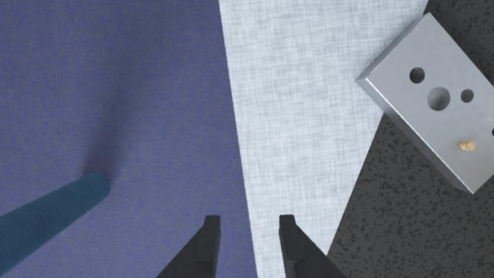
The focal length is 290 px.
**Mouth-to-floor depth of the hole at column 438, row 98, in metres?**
0.01 m

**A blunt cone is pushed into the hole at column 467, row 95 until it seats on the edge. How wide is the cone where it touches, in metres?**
0.01 m

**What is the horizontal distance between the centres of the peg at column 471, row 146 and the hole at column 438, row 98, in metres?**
0.04 m

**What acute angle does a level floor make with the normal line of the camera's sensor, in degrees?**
83 degrees

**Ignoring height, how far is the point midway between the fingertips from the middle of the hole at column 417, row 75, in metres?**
0.15 m

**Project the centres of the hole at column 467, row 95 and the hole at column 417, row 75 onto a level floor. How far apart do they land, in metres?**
0.04 m

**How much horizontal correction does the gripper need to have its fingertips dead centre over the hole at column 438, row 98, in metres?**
0.16 m

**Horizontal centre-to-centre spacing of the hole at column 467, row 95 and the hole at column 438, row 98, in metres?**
0.02 m

